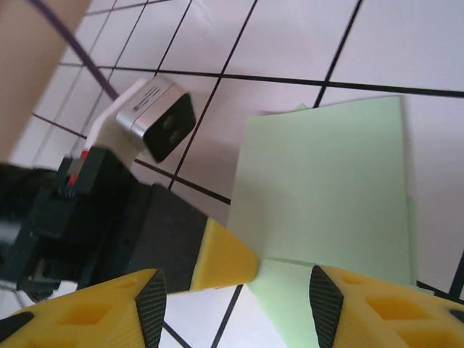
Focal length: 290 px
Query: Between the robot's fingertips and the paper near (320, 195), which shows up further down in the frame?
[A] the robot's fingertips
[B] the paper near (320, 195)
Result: [A]
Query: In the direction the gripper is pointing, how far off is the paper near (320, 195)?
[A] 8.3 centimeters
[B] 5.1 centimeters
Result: [A]
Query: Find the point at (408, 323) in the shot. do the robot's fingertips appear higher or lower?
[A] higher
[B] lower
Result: [A]
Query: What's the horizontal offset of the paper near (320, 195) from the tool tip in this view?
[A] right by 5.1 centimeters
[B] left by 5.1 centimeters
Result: [A]
